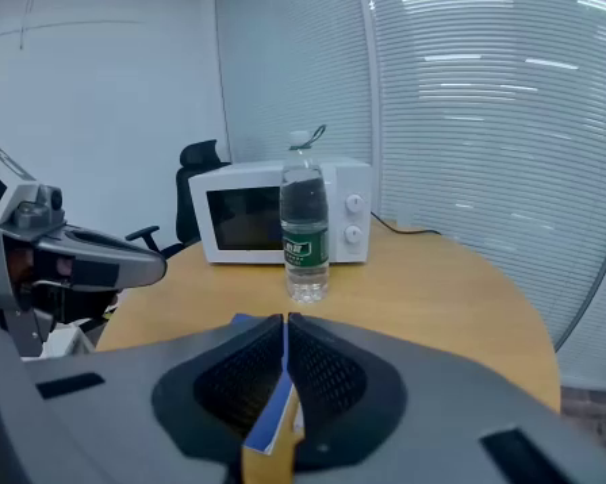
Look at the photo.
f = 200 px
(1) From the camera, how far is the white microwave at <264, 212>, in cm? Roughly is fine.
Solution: Approx. 47 centimetres.
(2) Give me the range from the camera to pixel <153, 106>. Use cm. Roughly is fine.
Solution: Approx. 96 centimetres.
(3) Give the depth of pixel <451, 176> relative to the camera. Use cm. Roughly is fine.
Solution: Approx. 65 centimetres.
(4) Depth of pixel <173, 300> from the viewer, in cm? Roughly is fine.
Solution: Approx. 42 centimetres.
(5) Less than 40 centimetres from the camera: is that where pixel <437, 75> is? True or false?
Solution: False.
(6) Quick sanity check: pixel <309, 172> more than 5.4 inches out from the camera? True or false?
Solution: True.
